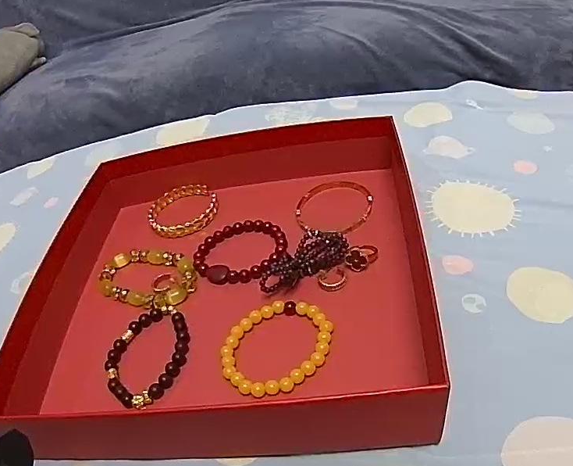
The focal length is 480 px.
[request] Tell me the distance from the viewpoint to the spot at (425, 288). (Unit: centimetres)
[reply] 22.5 centimetres.
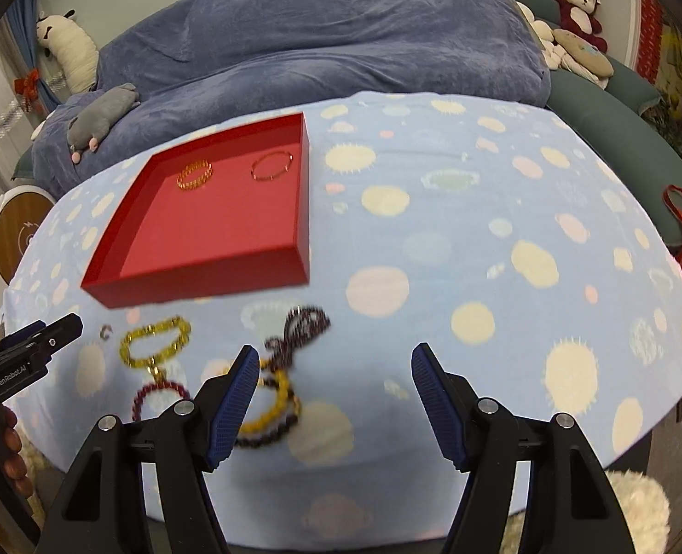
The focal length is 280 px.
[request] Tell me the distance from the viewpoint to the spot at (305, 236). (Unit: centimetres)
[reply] 23.7 centimetres.
